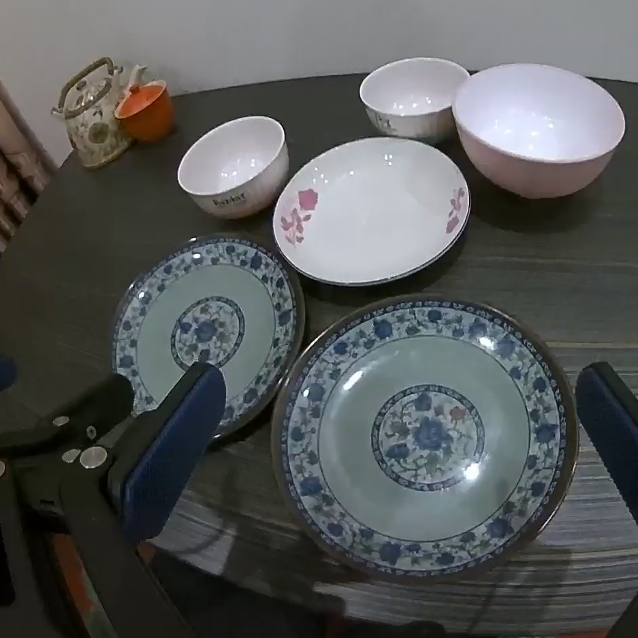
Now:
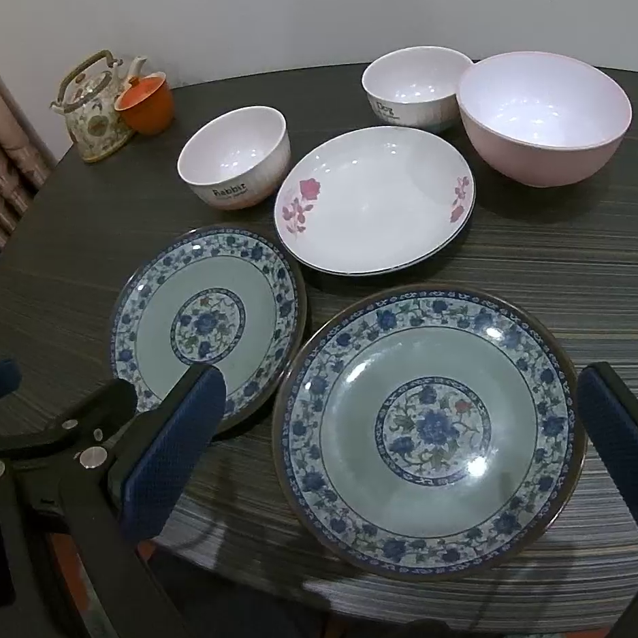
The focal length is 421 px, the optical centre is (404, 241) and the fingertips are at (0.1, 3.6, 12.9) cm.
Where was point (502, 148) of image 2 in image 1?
[497, 161]
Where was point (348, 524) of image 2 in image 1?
[345, 528]
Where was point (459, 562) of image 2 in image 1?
[453, 565]
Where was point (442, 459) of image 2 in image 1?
[437, 465]
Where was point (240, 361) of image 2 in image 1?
[240, 369]
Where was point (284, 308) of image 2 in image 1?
[283, 317]
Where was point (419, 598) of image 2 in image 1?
[416, 601]
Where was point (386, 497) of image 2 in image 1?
[382, 501]
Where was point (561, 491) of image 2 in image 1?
[553, 497]
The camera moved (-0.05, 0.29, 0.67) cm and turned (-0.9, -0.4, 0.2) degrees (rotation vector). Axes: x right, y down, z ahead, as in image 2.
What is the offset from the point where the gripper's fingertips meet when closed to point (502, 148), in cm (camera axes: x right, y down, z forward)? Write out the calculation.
Match in image 1: (497, 161)
Lens distortion: small
With the camera's turn undone = (497, 161) rotated by (0.9, 0.4, -0.2) degrees = (500, 154)
Shift in y = 154 - 148 = 6 px, too small to triangulate
Estimated depth ≈ 29.7 cm
Right of the camera ≈ 7.2 cm
Down from the camera ≈ -6.8 cm
Offset = (right, down, depth) - fingertips = (7.2, -6.8, 29.7) - (0.1, 3.6, 12.9) = (7.1, -10.4, 16.8) cm
Between the fingers? no
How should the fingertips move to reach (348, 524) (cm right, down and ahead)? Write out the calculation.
Match in image 1: (345, 528)
Lens distortion: too large to triangulate
Estimated depth ≈ 20.2 cm
Right of the camera ≈ -3.2 cm
Down from the camera ≈ 16.5 cm
Offset = (right, down, depth) - fingertips = (-3.2, 16.5, 20.2) - (0.1, 3.6, 12.9) = (-3.3, 12.9, 7.3) cm
Between the fingers? no
